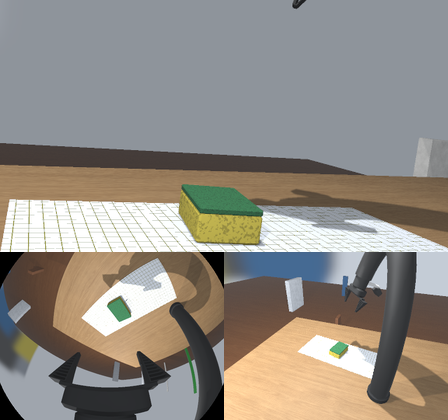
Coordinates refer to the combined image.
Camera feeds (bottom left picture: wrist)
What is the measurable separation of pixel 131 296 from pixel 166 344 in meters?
0.481

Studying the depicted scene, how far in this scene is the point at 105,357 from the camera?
2.250 m

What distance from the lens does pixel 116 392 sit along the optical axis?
55 mm

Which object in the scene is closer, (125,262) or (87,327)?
(125,262)

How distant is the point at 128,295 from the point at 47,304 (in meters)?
1.516

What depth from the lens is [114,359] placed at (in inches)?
89.43

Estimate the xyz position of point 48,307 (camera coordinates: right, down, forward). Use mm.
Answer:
(-1220, -553, 1022)

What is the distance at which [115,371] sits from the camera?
7.081 feet

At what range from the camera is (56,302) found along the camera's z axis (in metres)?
0.334

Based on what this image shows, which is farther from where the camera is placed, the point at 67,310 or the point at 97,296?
the point at 67,310

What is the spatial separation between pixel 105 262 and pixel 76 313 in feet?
1.017

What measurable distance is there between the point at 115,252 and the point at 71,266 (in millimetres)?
190

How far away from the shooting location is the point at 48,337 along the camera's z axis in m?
1.904

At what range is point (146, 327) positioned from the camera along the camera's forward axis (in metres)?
0.410

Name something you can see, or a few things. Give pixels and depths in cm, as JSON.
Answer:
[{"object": "sponge", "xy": [119, 309], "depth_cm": 31.1}]

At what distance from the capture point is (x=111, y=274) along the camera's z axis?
228 mm

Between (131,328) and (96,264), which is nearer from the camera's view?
(96,264)

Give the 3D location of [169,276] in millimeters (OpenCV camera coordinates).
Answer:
(236, -245, 178)
